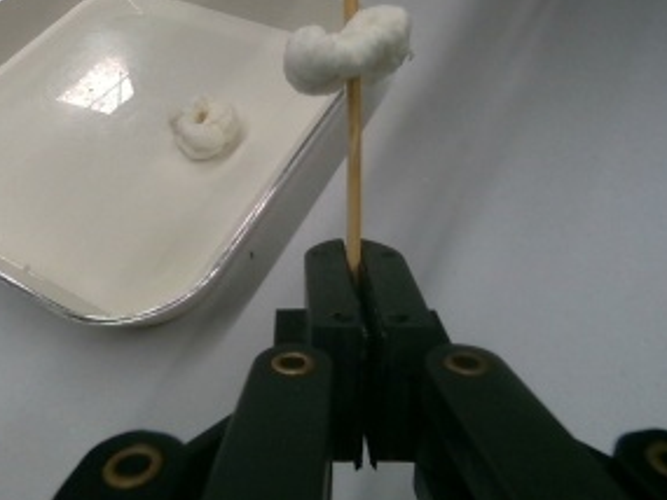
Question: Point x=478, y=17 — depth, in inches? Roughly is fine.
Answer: approximately 8 inches

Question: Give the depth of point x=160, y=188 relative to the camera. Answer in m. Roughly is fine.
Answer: approximately 0.16 metres

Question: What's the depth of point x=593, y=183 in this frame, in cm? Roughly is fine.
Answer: approximately 17 centimetres

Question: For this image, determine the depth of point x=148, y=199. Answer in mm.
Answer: approximately 162 millimetres

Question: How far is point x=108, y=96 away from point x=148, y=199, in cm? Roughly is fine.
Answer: approximately 6 centimetres

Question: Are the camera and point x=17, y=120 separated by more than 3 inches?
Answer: yes

